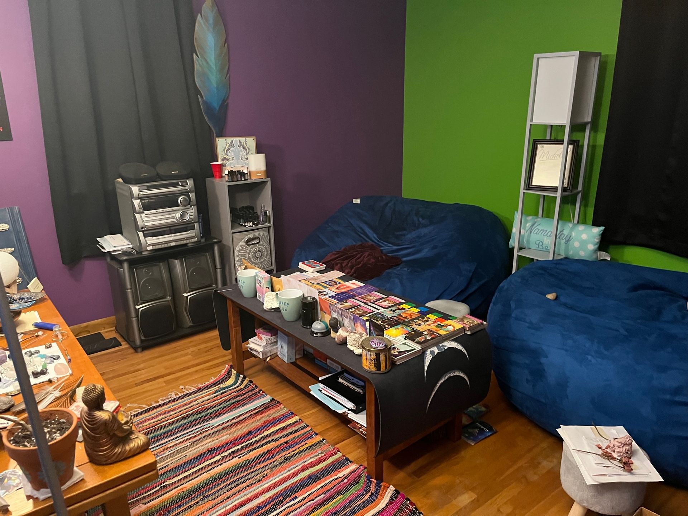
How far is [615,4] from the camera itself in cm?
303

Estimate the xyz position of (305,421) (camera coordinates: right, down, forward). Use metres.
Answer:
(-0.18, 0.78, 2.38)

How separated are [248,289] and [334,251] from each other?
3.72 ft

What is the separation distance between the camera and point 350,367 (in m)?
1.85

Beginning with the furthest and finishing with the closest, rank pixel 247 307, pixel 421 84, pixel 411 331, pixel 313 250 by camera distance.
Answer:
pixel 421 84 → pixel 313 250 → pixel 247 307 → pixel 411 331

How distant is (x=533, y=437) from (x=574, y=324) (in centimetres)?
54

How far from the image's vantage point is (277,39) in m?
3.82

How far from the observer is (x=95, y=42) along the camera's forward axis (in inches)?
121

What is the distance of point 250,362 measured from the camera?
2.97 meters

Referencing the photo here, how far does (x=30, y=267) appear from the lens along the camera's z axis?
8.80ft

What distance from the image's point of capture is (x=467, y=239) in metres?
3.45

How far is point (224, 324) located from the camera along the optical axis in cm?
276

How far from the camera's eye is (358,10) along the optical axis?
4.20 m

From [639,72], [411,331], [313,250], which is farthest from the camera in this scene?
[313,250]

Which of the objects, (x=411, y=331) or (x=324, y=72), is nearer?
(x=411, y=331)

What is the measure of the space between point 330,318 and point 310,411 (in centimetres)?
57

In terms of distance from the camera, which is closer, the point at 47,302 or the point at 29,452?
the point at 29,452

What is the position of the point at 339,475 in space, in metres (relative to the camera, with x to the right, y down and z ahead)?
(-0.02, 0.87, 2.01)

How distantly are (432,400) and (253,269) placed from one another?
3.90ft

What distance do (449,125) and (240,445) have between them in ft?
10.3

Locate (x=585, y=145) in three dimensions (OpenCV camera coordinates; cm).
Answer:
(156, -73, 324)

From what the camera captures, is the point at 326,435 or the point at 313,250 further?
the point at 313,250

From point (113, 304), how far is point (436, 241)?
227cm
